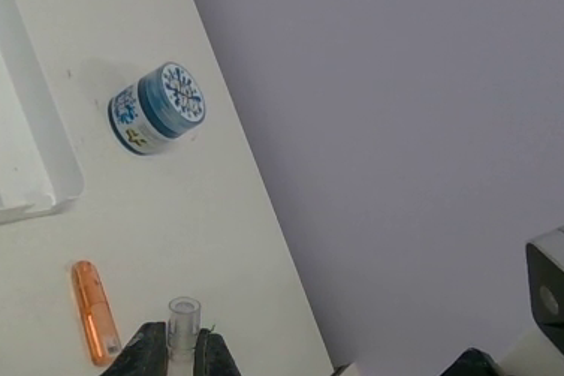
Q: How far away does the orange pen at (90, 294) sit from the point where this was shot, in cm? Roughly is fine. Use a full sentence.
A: From where the picture was taken, the orange pen at (90, 294) is about 46 cm away.
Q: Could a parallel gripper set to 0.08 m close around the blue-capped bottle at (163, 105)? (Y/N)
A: Y
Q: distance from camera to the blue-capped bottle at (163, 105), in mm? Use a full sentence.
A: The camera is separated from the blue-capped bottle at (163, 105) by 529 mm.
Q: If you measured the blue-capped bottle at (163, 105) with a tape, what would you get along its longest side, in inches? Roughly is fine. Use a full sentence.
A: The real-world length of the blue-capped bottle at (163, 105) comes to approximately 4 in.
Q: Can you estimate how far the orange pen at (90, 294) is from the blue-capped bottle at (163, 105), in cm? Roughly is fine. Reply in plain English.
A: Straight-line distance, the blue-capped bottle at (163, 105) to the orange pen at (90, 294): 19 cm.
